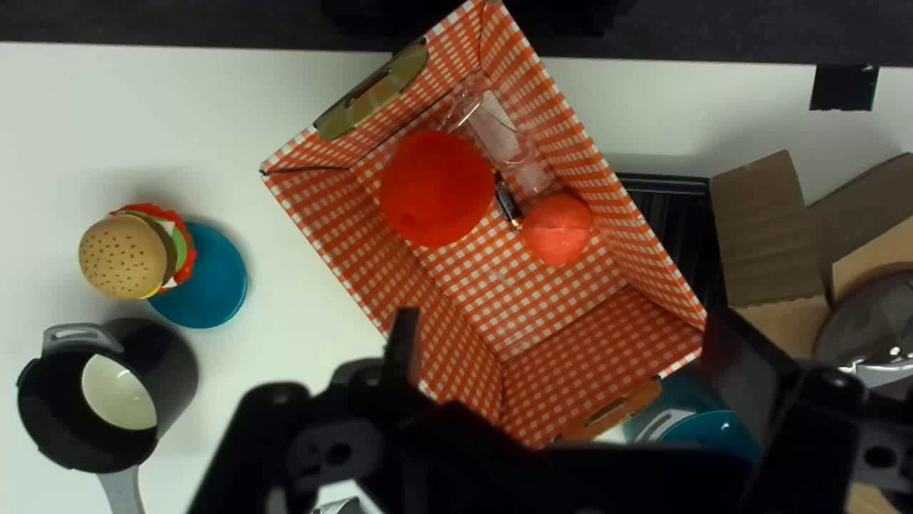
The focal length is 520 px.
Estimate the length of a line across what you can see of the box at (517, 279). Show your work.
Physical size ≈ 26.2 cm
Endpoints: (370, 75), (607, 404)
Apparent size = √((607 - 370)² + (404 - 75)²) = 405 px
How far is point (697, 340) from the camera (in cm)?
34.8
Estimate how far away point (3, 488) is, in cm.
54.8
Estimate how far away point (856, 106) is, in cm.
43.0
